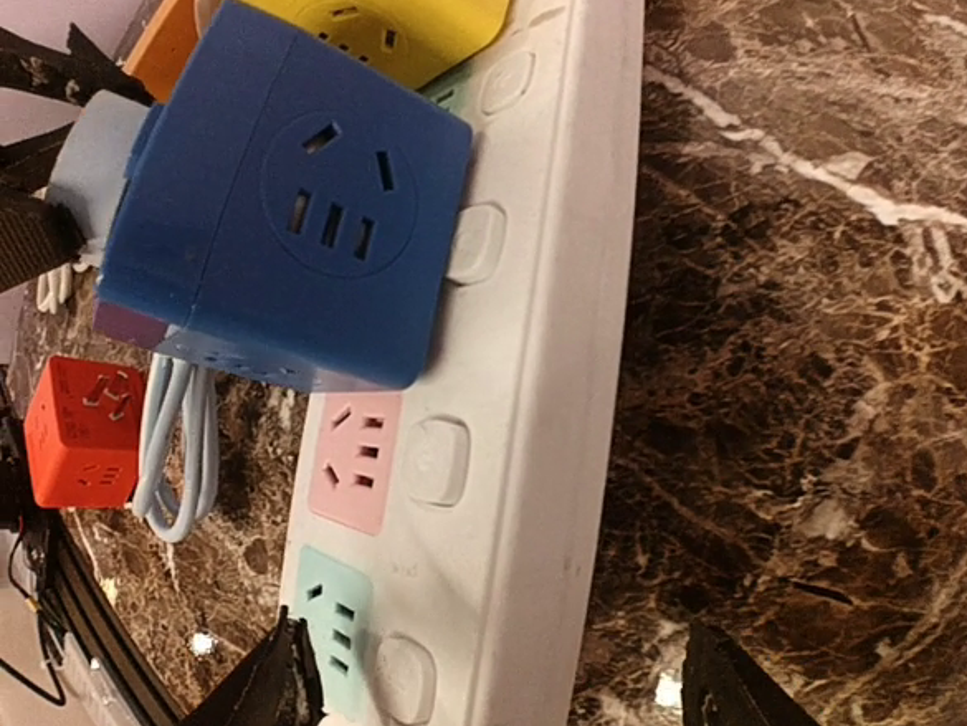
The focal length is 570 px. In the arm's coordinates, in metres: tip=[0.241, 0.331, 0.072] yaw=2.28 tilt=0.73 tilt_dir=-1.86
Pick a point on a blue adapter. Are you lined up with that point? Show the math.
Blue adapter: at (281, 245)
Where the gripper would land if lowered vertically: (515, 658)
Offset right in the picture ≈ -0.023 m
Offset up in the picture ≈ 0.070 m
Picture right, in the arm's axes = (cos(yaw), sin(yaw)) = (cos(2.28), sin(2.28)) = (-0.651, 0.759)
Picture up, in the arm's axes = (-sin(yaw), cos(yaw)) = (-0.759, -0.651)
Move = offset right × picture right + offset up × picture up = -0.023 × (-0.651, 0.759) + 0.070 × (-0.759, -0.651) = (-0.038, -0.063) m
New position = tip + move = (0.241, 0.331) + (-0.038, -0.063) = (0.203, 0.268) m
Length of the move = √((-0.038)² + (-0.063)²) = 0.074 m
Lined up (within 0.02 m)? 0.074 ≥ 0.02, so no
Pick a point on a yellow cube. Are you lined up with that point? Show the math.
Yellow cube: at (409, 23)
Where the gripper would land if lowered vertically: (515, 658)
Offset right in the picture ≈ -0.021 m
Offset up in the picture ≈ 0.134 m
Picture right, in the arm's axes = (cos(yaw), sin(yaw)) = (cos(2.28), sin(2.28)) = (-0.651, 0.759)
Picture up, in the arm's axes = (-sin(yaw), cos(yaw)) = (-0.759, -0.651)
Move = offset right × picture right + offset up × picture up = -0.021 × (-0.651, 0.759) + 0.134 × (-0.759, -0.651) = (-0.088, -0.103) m
New position = tip + move = (0.241, 0.331) + (-0.088, -0.103) = (0.153, 0.228) m
Length of the move = √((-0.088)² + (-0.103)²) = 0.135 m
Lined up (within 0.02 m)? 0.135 ≥ 0.02, so no
